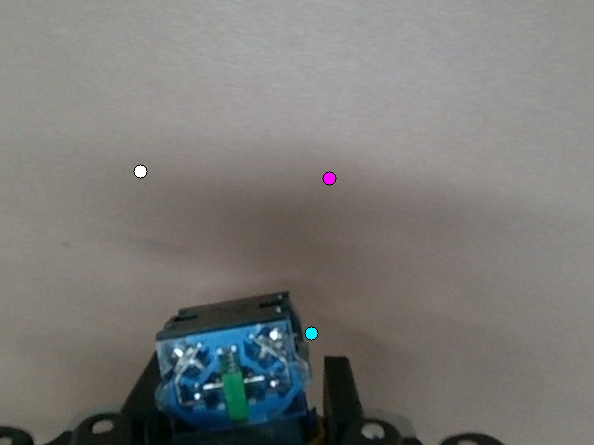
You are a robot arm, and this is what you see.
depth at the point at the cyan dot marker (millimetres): 200
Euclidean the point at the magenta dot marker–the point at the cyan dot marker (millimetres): 57
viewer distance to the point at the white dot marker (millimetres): 189
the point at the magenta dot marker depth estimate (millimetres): 188
